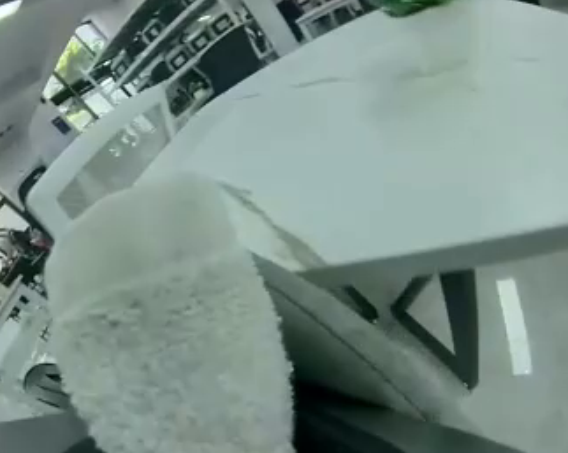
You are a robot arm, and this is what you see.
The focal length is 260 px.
i need the depth for the spot at (97, 153)
I need it in centimetres. Leave out the unit.
Answer: 40.7
At what distance from the camera does the spot at (167, 146) appear? I need it in centimetres. Leave out the unit.
Answer: 61.9
Figure out the depth difference between the spot at (229, 20) and the closer spot at (94, 136)
I need it in centimetres. Leave out the unit.
Answer: 192.2
dist the spot at (97, 153) to the spot at (94, 136)? I need it in centimetres. Leave out the unit.
Answer: 3.3
Now determine: the spot at (210, 74) or the spot at (80, 197), which is farther from the camera?
Answer: spot at (210, 74)
Under 50 cm from the camera, the spot at (60, 181)?
Answer: Yes.
